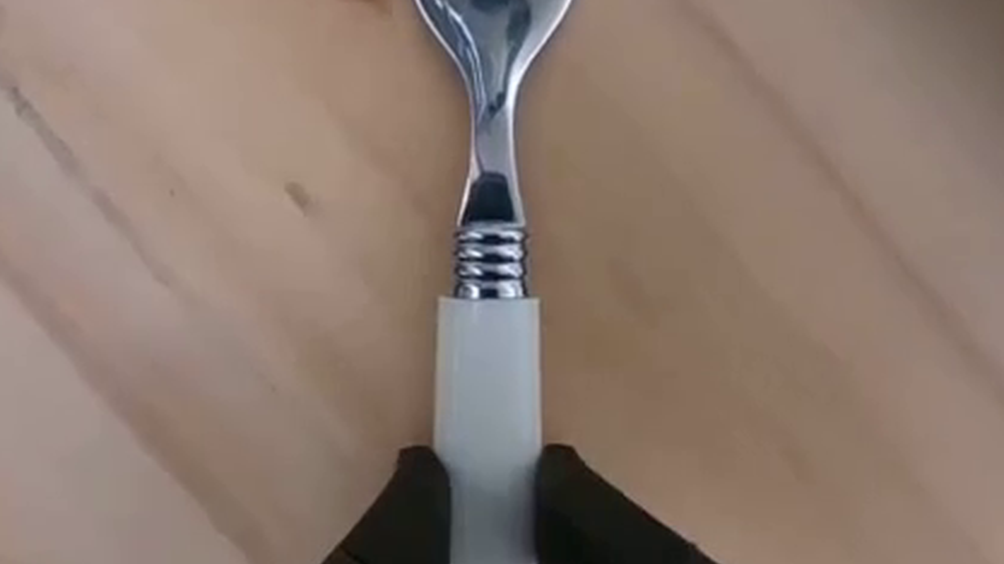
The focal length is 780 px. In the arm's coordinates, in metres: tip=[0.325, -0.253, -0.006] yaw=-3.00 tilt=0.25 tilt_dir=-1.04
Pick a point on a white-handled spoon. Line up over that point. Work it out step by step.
White-handled spoon: pixel (489, 391)
Spot straight below the gripper: (500, 477)
Offset right in the picture: about -0.002 m
Offset up in the picture: about 0.014 m
Picture right, in the arm's axes = (cos(yaw), sin(yaw)) = (cos(-3.00), sin(-3.00)) = (-0.990, -0.141)
Picture up, in the arm's axes = (-sin(yaw), cos(yaw)) = (0.141, -0.990)
Move = offset right * picture right + offset up * picture up = -0.002 * (-0.990, -0.141) + 0.014 * (0.141, -0.990) = (0.004, -0.014) m
New position = tip + move = (0.325, -0.253) + (0.004, -0.014) = (0.329, -0.267) m
Distance to move = sqrt(0.004^2 + (-0.014)^2) = 0.015 m
Lined up already (within 0.02 m)? 0.015 < 0.02, so yes
